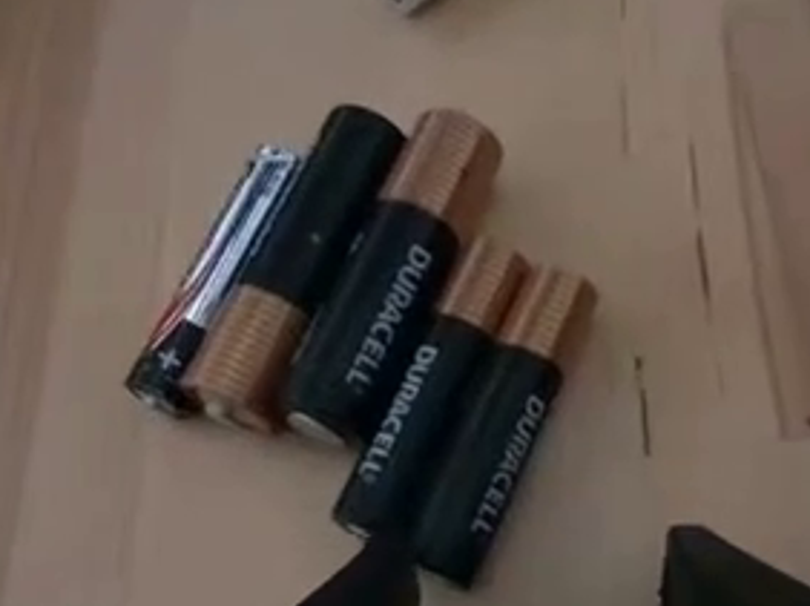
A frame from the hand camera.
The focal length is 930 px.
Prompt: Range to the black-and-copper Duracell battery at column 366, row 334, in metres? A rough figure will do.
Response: ~0.12 metres

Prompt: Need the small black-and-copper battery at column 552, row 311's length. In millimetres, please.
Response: ~42 millimetres

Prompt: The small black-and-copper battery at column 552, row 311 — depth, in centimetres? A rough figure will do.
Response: ~12 centimetres

